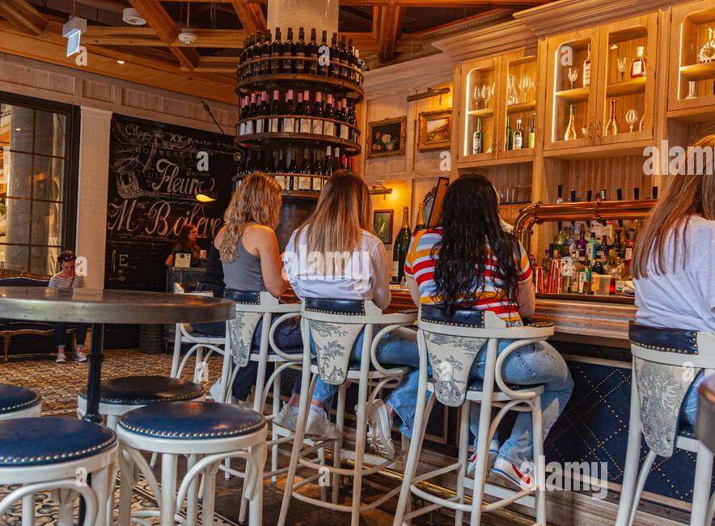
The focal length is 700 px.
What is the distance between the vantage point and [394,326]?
2892 mm

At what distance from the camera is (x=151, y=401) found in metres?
2.07

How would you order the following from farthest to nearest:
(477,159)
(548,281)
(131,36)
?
(131,36), (477,159), (548,281)

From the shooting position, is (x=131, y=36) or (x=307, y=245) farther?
(x=131, y=36)

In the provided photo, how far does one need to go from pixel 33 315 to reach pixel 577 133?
4.85m

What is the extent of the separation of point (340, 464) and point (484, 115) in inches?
153

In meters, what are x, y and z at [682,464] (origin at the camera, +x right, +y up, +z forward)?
(1.17, -0.73, 2.55)

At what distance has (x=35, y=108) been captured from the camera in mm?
8394

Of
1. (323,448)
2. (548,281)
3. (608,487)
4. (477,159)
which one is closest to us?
(608,487)

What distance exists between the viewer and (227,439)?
5.53 ft

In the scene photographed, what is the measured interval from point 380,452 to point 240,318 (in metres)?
0.86

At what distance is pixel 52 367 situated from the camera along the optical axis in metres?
6.93

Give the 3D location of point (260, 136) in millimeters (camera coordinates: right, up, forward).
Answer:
(-643, 834, 4683)

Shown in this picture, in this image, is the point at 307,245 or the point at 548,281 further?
the point at 548,281

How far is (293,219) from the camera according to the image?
4737mm

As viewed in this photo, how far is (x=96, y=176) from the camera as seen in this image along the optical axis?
887 centimetres

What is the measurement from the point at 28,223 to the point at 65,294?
6.96m

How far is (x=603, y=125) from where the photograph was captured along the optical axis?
5.39m

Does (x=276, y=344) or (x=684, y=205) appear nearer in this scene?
(x=684, y=205)

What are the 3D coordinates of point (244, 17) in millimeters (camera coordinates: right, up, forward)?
(-1118, 2410, 7032)

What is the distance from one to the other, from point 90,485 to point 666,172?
483 cm

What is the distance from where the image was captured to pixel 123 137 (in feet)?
30.1

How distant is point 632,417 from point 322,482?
1355 mm
